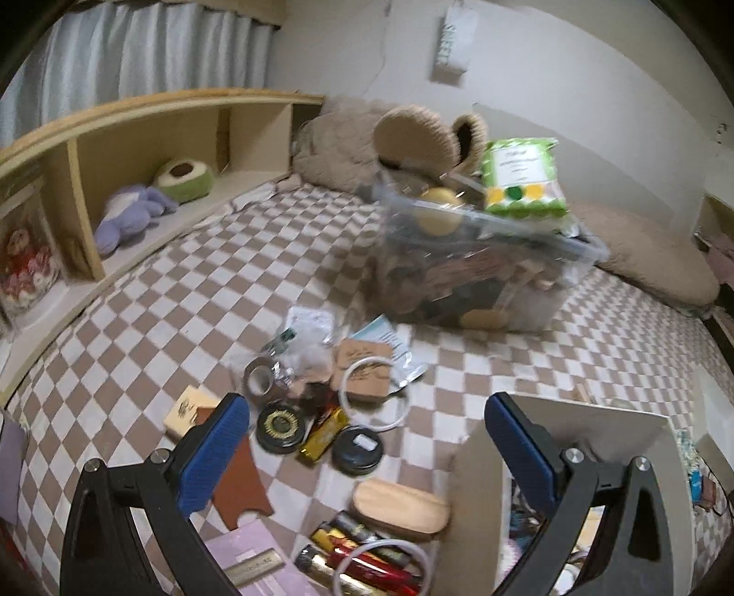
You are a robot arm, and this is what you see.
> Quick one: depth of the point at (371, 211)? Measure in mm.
749 millimeters
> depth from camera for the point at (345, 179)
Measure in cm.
80.8 centimeters
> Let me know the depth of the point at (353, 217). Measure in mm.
691 millimeters
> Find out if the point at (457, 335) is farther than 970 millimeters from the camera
no
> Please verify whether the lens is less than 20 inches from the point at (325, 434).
yes
